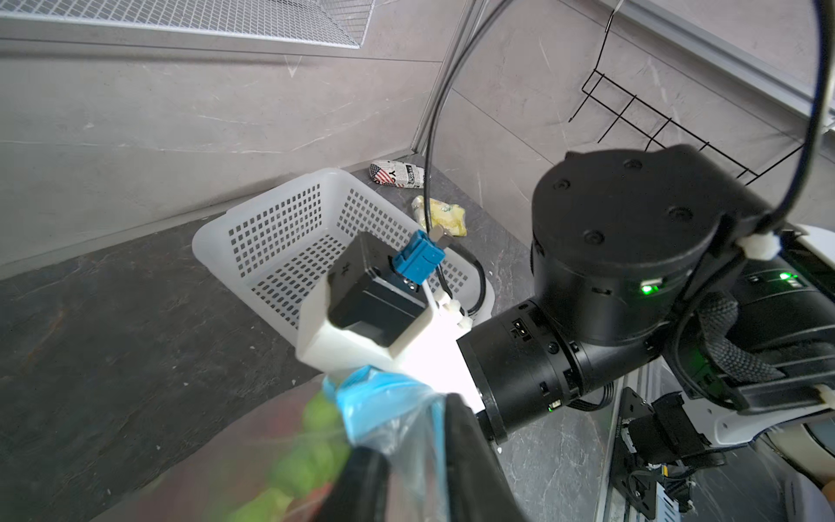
the white basket at column 276, row 242 z distance from camera	44.4 centimetres
the white basket at column 276, row 242 left-right relation to gripper	Left
